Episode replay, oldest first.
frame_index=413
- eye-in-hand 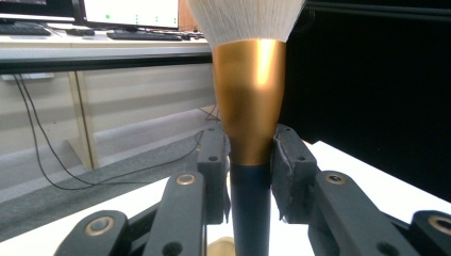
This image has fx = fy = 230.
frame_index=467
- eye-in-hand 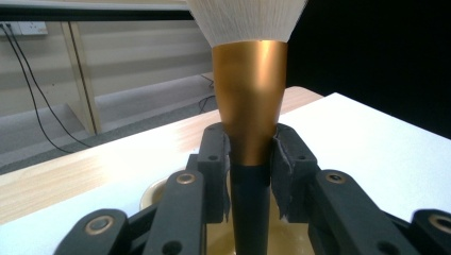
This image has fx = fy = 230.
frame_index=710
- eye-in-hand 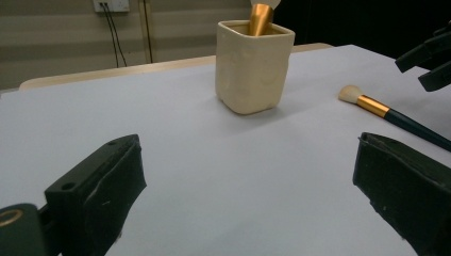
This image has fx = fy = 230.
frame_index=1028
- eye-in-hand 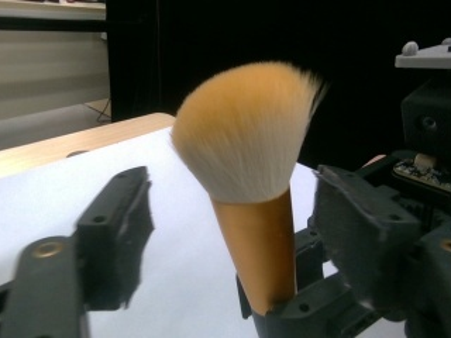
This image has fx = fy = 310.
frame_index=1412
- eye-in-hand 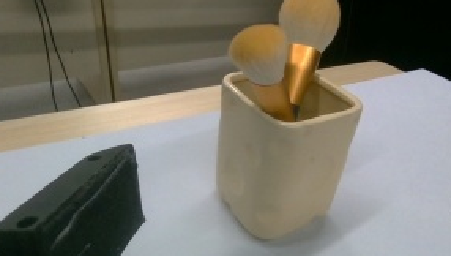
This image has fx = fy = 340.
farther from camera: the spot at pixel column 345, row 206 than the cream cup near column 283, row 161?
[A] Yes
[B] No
[A]
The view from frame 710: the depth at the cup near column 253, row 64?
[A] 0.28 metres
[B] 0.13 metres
[A]
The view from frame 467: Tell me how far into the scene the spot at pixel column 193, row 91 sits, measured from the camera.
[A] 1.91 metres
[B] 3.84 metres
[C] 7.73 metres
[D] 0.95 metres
[A]
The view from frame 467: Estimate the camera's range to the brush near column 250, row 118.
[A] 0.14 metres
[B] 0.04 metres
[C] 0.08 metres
[C]
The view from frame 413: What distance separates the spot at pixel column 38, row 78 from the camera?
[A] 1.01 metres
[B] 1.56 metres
[A]
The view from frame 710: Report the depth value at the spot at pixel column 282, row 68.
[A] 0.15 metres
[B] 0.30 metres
[B]
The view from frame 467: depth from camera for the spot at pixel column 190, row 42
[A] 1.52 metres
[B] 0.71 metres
[A]
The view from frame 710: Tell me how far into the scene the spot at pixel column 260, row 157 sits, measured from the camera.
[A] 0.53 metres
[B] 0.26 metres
[B]
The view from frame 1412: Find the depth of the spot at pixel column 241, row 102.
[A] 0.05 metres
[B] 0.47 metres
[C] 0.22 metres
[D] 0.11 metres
[C]
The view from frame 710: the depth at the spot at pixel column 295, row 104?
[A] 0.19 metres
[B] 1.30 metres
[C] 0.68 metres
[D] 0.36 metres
[D]
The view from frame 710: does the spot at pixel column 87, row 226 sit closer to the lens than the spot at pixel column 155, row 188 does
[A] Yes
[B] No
[A]
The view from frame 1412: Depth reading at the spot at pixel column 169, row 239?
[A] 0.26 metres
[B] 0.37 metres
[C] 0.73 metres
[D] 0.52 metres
[A]
